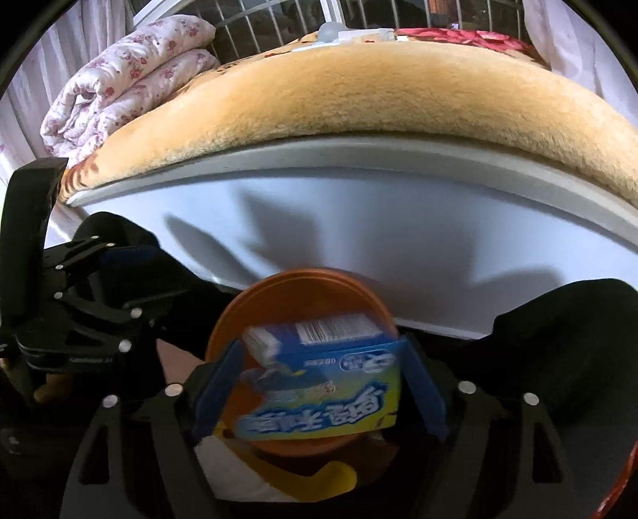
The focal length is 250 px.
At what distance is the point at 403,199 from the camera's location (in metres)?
0.200

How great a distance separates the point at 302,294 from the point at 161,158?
261mm

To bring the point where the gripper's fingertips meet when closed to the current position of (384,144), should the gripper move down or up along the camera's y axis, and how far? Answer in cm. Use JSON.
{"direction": "up", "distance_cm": 12.4}

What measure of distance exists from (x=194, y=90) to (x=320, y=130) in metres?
0.164

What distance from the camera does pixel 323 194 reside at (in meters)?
0.229

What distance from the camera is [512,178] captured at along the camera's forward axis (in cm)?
12.1

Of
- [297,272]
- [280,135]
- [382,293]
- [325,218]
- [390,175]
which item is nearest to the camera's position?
[280,135]

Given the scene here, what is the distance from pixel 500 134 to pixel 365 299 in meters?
0.231

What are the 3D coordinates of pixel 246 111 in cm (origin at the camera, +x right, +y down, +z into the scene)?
(-5.2, -11.6, 13.8)

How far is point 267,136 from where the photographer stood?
154 mm

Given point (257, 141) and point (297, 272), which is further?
point (297, 272)

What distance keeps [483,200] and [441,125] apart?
3.36 inches

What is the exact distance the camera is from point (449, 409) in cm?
6.4

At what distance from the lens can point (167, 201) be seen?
0.323 metres

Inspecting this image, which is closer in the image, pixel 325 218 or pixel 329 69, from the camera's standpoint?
pixel 329 69

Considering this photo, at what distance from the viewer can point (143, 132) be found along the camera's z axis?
0.192 metres

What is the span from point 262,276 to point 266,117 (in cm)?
34.8

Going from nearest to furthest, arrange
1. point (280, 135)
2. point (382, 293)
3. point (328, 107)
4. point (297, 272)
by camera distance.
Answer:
point (328, 107), point (280, 135), point (297, 272), point (382, 293)

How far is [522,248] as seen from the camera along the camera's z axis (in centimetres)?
18.4

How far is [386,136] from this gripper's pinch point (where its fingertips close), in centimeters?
13.5

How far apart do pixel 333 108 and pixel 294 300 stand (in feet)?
0.936

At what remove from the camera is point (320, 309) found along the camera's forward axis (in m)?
0.385

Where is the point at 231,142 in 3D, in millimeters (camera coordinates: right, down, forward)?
(-70, -106, 163)

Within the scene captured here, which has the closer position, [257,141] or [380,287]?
[257,141]

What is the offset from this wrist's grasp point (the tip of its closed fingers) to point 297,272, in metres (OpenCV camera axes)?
(-0.033, -0.044, 0.194)

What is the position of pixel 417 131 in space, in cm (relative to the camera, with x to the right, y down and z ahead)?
(6.0, -9.0, 12.4)

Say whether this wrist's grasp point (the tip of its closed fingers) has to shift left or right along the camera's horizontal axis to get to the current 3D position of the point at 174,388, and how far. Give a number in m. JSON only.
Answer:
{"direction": "left", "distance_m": 0.055}
